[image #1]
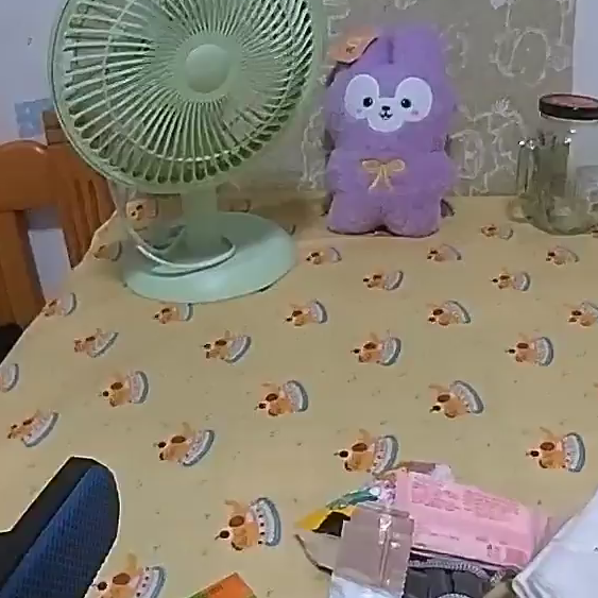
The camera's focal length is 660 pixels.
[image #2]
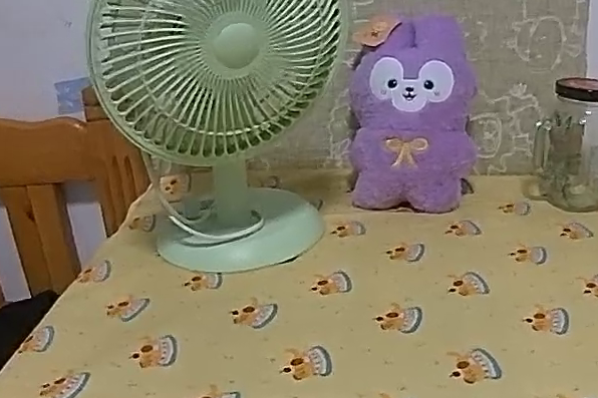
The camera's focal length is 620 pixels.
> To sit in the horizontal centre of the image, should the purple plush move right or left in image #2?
Left
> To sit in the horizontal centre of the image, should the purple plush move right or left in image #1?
Left
